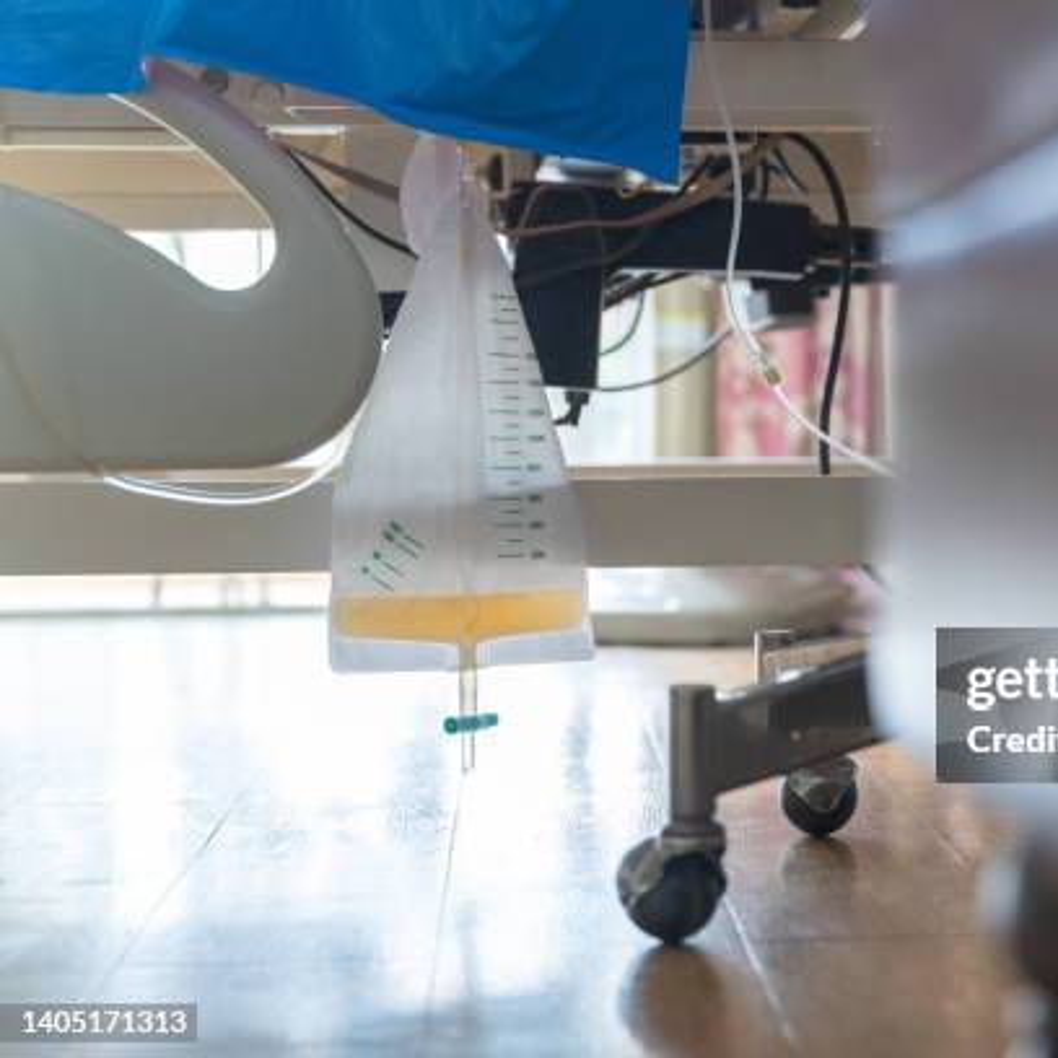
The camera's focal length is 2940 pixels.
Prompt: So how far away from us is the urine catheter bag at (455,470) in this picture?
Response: 5.2 feet.

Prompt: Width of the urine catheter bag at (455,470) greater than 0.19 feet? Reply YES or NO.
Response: YES.

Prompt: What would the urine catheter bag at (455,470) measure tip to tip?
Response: 1.1 feet.

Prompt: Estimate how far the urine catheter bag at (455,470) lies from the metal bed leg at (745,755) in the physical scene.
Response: 0.8 feet.

